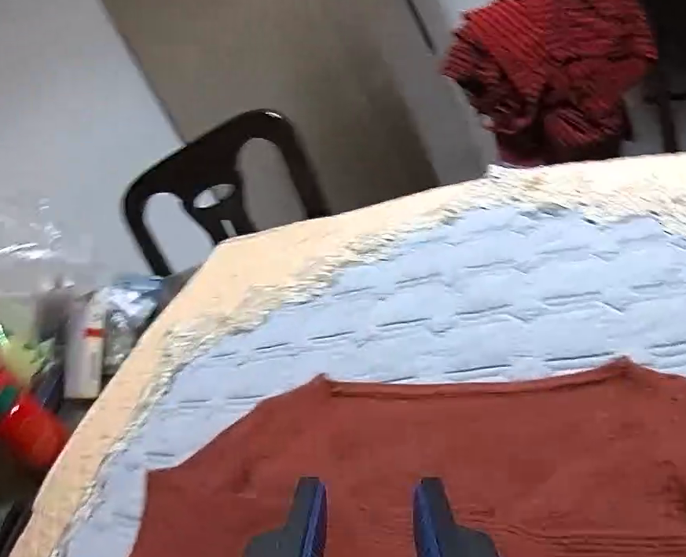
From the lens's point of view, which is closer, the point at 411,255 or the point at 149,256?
the point at 411,255

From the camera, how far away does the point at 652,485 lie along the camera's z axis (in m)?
0.159

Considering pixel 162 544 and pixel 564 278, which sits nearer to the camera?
pixel 162 544

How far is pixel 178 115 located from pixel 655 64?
116.3cm

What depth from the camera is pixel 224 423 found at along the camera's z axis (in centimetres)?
35.3

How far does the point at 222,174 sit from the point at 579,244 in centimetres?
68.6

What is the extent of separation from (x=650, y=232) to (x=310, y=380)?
0.935 ft

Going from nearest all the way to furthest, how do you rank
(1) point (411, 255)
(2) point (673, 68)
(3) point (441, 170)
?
(1) point (411, 255) → (3) point (441, 170) → (2) point (673, 68)

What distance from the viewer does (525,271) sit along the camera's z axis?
1.134 ft

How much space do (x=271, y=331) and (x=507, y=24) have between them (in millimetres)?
844

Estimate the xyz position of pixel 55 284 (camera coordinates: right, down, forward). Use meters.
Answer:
(-0.385, -0.008, 0.570)

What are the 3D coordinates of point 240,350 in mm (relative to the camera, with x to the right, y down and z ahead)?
(-96, 65, 438)

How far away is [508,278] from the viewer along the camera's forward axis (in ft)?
1.137

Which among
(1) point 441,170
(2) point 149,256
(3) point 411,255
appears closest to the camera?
(3) point 411,255

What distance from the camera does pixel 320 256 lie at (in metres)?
0.539

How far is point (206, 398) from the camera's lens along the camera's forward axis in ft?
1.296

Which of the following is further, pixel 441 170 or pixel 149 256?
pixel 441 170

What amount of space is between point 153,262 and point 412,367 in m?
0.761

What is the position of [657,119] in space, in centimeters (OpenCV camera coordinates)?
(183.3, -105.8, 235.7)

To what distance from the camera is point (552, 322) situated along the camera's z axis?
11.22 inches

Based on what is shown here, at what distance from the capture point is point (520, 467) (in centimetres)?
20.4

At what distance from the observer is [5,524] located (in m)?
0.368

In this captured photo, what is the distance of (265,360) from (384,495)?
0.201m
